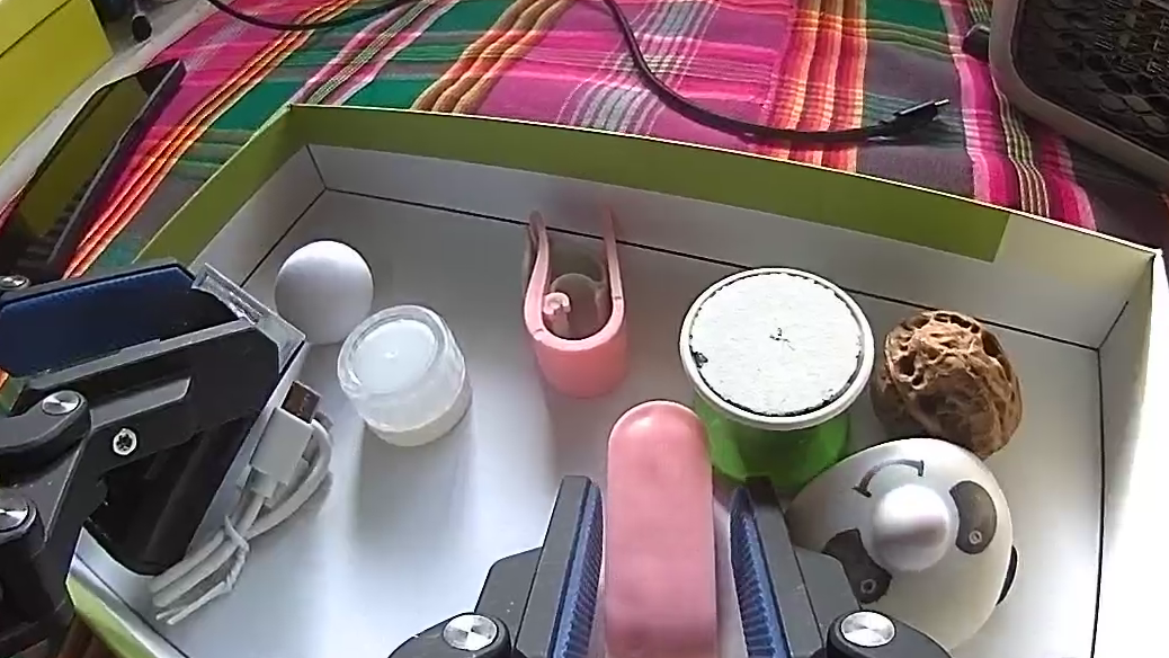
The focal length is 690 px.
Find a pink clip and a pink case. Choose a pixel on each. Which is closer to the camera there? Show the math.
Pink clip: pixel (573, 313), depth ≈ 14.9 cm
Pink case: pixel (661, 486), depth ≈ 11.0 cm
Depths: 11.0 < 14.9
Closer: pink case
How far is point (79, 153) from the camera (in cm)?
24.5
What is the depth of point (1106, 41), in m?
0.168
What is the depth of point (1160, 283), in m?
0.117
